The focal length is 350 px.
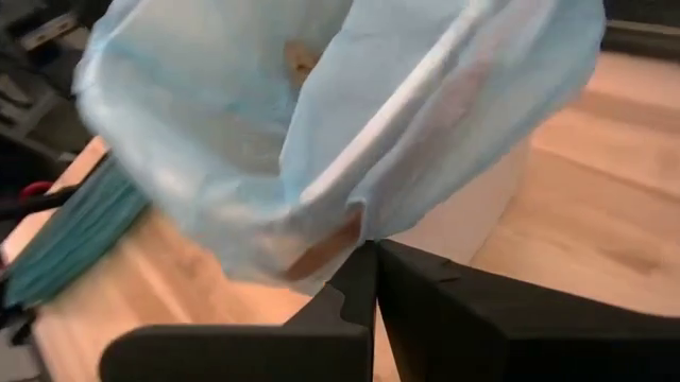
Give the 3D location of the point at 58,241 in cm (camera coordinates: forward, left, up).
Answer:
(51.6, 42.9, -7.4)

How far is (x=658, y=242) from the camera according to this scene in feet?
0.948

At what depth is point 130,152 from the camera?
14.3 cm

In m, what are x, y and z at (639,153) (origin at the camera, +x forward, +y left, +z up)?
(0.322, -0.281, 0.037)

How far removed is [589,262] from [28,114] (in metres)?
2.749

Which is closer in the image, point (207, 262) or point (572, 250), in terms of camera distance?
point (572, 250)

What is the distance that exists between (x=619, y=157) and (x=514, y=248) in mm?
134

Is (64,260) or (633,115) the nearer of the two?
(633,115)

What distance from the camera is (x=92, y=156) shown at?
2.248 ft

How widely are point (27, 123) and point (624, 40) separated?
8.904ft

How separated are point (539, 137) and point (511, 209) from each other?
0.087 metres

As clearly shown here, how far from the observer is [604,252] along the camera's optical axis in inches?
11.83

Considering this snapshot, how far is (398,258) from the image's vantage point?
0.084m

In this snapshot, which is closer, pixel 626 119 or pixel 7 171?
pixel 626 119

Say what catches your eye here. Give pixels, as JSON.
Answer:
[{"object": "pale-blue bag", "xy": [319, 117]}]

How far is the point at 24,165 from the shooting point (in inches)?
82.20

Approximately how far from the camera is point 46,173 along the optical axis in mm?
2128

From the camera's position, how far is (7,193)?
1.974 meters
